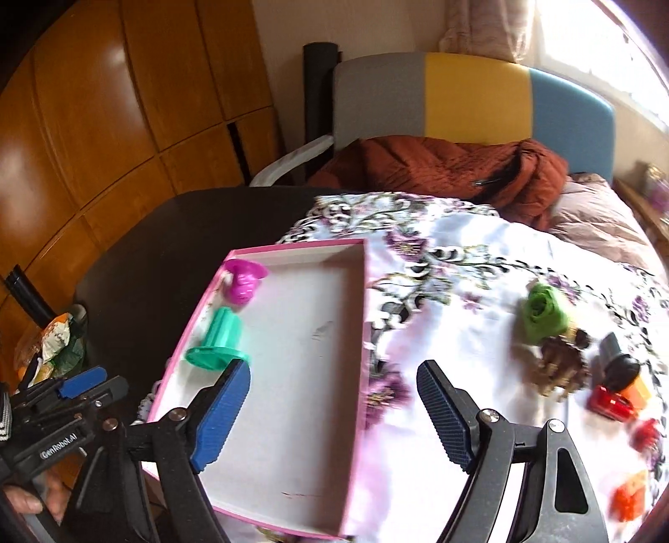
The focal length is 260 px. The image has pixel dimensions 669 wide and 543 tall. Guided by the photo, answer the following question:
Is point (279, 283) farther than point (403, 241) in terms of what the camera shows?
No

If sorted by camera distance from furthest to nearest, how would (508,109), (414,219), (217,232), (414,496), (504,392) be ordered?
(508,109) > (217,232) > (414,219) > (504,392) > (414,496)

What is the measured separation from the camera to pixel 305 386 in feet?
0.696

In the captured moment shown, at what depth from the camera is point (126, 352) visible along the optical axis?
274 mm

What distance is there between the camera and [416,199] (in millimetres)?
382

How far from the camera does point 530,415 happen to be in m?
0.155

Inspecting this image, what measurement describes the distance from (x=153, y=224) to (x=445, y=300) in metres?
0.742

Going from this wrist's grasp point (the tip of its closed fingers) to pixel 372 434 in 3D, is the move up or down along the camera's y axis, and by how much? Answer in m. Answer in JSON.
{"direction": "down", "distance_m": 0.073}

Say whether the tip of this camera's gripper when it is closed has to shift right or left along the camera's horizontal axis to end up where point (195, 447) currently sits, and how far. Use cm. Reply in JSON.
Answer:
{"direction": "left", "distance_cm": 4.2}

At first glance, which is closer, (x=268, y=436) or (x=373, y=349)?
(x=268, y=436)

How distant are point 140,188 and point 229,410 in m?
1.008

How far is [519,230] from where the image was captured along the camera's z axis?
324 mm

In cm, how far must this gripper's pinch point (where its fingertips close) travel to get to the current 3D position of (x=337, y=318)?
13.0

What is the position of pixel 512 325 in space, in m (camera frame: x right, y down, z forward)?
(0.188, 0.035, 0.220)

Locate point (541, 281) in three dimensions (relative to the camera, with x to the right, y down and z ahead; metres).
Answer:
(0.269, -0.014, 0.251)

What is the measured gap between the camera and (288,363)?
0.231 metres

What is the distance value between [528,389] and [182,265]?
51.6cm

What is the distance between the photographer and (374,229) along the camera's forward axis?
0.355m

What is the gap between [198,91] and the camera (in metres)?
0.733

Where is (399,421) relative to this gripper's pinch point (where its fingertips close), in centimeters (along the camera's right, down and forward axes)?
(5.1, 6.5, 4.9)

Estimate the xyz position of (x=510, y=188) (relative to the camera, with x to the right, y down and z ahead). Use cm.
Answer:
(41.6, -24.3, 46.0)

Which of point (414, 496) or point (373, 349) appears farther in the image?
point (373, 349)

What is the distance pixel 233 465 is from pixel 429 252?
1.048 ft

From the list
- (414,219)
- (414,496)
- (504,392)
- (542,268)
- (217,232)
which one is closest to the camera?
(414,496)

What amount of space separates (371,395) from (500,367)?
0.124 meters

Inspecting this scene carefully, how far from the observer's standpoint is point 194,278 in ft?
1.180

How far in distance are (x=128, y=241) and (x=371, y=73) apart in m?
0.987
